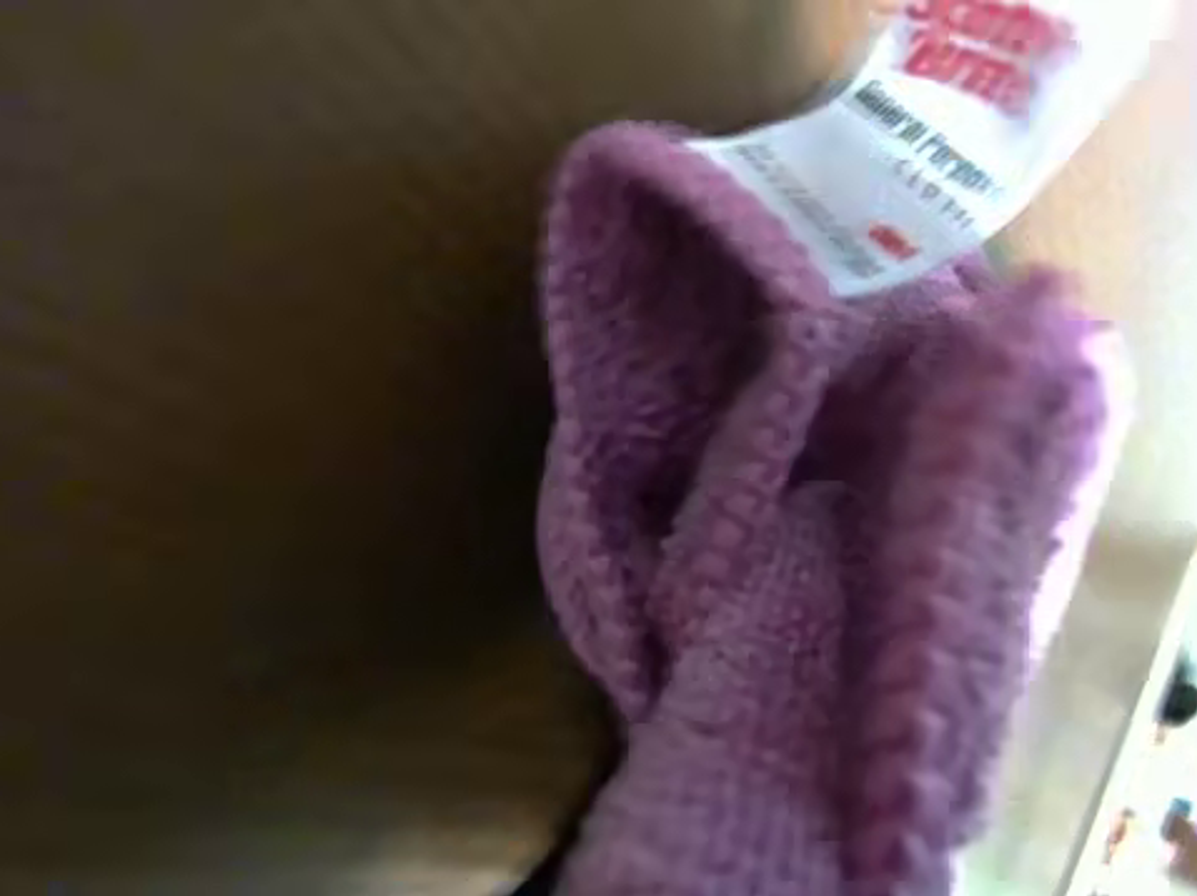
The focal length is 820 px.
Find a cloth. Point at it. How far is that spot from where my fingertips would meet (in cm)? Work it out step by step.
Where the fingertips would meet: pixel (708, 738), depth ≈ 9.5 cm
Cloth: pixel (822, 449), depth ≈ 7.6 cm
Ahead = object depth - fingertip depth = 7.6 - 9.5 = -1.9 cm
Right of the fingertips ≈ 1.1 cm
Down from the fingertips ≈ -3.4 cm
Straight-line distance = √(ahead² + right² + down²) = √((-1.9)² + 1.1² + (-3.4)²) = 4.0 cm
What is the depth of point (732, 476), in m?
0.072
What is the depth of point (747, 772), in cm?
6.0
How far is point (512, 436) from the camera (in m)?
0.084
